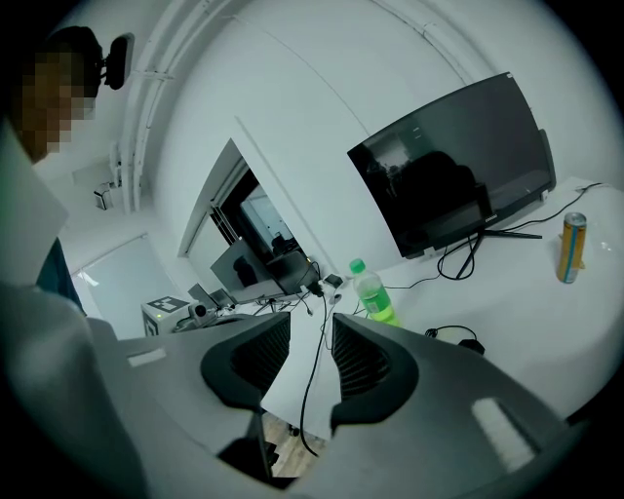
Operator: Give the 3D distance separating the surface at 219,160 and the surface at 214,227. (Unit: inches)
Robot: 30.1 in.
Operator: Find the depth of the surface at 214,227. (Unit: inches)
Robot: 53.6 in.
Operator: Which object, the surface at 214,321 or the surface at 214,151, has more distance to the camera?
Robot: The surface at 214,151.
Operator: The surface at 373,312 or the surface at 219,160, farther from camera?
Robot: The surface at 219,160.
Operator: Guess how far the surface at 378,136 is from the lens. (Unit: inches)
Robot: 12.4 in.
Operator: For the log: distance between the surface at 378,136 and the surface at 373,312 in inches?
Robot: 17.2 in.
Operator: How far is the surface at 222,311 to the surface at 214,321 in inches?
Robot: 70.0 in.
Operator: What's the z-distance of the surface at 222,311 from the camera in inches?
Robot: 60.8 in.
